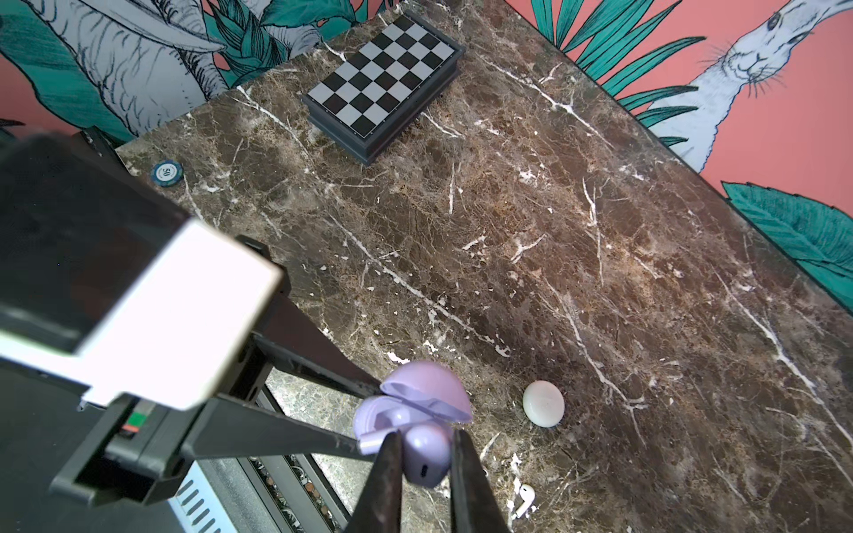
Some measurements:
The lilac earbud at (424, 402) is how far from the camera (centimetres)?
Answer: 13.1 cm, roughly.
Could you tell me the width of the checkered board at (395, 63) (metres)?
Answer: Around 0.115 m across.
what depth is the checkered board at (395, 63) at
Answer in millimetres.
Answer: Estimated at 471 mm.
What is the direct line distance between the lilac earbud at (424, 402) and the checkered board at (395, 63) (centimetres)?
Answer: About 49.9 cm, straight-line.
